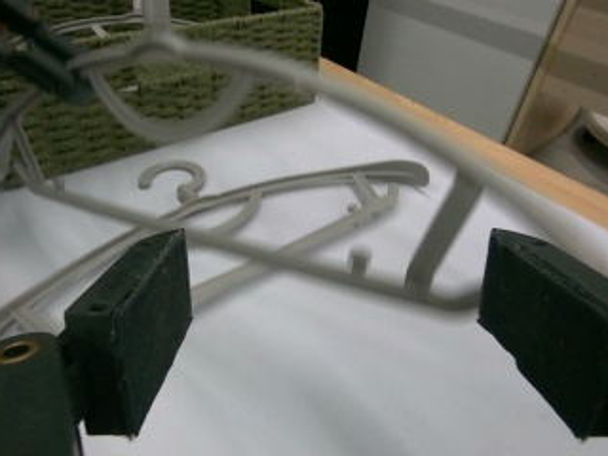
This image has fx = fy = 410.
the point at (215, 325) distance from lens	29.0 cm
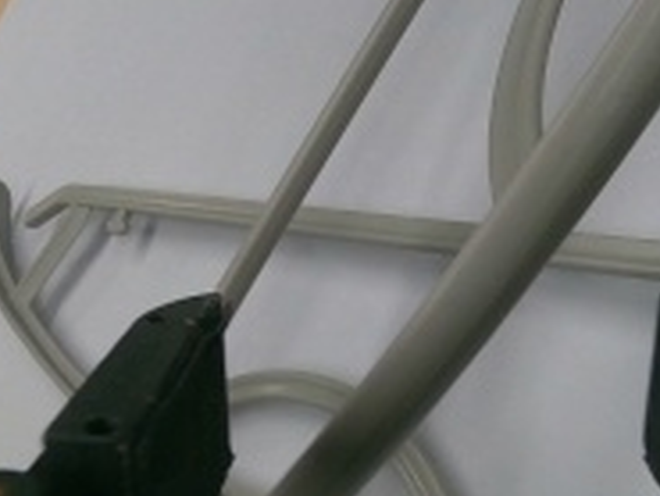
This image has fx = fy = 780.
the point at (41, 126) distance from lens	39.5 cm
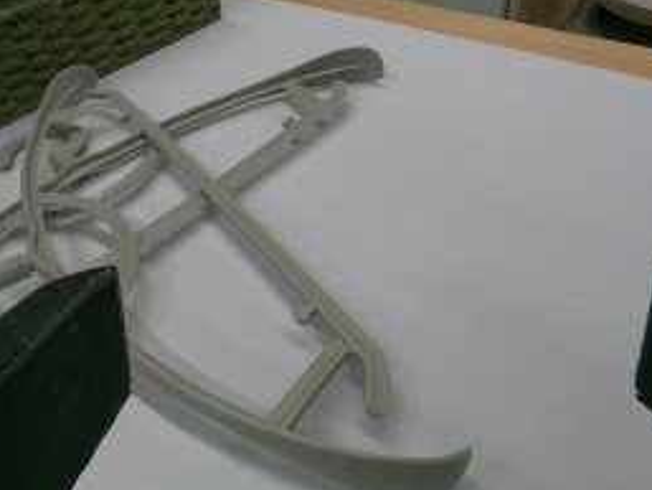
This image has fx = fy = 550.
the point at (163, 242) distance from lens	31.5 cm
